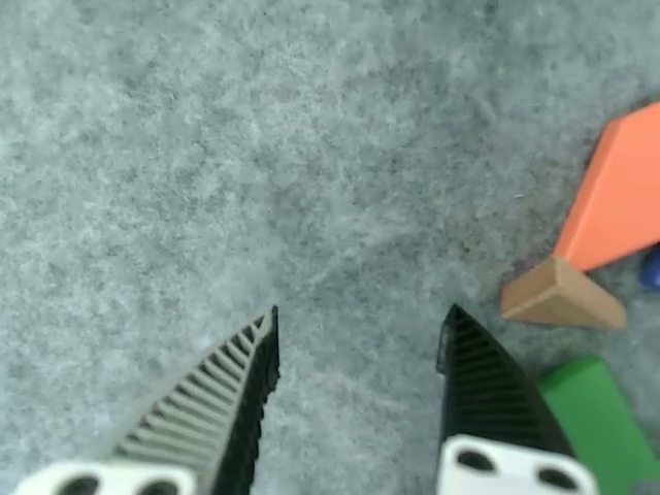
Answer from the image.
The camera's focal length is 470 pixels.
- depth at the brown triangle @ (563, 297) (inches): 4
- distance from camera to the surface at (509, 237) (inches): 5
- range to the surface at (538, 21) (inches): 5
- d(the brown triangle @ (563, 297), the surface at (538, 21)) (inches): 3
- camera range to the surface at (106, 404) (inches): 5
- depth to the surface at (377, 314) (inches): 5
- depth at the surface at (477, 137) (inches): 5
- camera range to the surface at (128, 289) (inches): 5
